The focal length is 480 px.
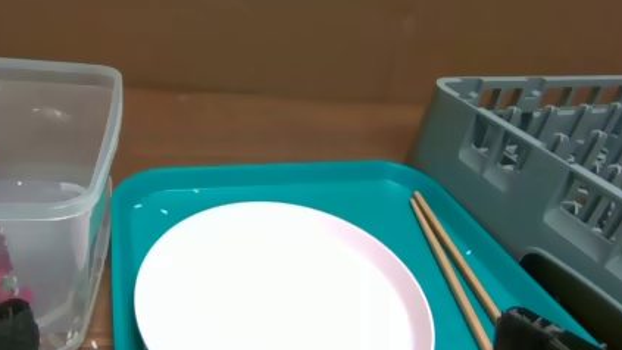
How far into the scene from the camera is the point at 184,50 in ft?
1.884

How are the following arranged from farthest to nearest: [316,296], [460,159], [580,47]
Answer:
[580,47], [460,159], [316,296]

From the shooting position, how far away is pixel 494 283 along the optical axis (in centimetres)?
38.9

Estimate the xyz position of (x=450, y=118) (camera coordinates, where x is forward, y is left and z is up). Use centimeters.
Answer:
(46.1, -13.0, 5.4)

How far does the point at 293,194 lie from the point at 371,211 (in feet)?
0.234

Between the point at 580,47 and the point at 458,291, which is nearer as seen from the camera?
the point at 458,291

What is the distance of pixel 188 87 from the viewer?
1.972ft

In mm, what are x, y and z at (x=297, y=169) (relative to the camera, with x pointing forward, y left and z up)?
(453, 14, 5)

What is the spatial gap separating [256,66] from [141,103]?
0.154 meters

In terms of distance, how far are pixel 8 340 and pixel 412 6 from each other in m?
0.616

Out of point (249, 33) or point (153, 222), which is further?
point (249, 33)

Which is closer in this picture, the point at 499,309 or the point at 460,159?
the point at 499,309

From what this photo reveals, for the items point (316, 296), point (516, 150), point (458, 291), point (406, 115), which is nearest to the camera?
point (316, 296)

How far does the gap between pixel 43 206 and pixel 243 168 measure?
0.767 ft

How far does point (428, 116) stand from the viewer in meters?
0.487

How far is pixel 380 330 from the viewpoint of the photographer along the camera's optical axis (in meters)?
0.313

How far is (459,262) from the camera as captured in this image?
39.3 cm

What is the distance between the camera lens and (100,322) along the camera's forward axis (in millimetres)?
284

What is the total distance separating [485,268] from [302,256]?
6.06 inches

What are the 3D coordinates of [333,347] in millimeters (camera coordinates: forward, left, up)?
(295, -13, -104)

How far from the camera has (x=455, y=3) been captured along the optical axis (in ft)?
2.069

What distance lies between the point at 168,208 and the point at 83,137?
0.285ft

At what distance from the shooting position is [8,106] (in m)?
0.332
